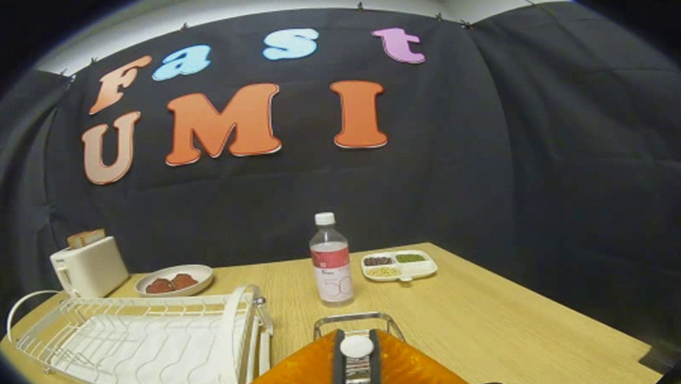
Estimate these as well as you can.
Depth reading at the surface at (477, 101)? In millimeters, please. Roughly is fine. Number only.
816
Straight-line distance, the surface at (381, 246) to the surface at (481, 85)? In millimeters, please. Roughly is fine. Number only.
724
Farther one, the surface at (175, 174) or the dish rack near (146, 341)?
surface at (175, 174)
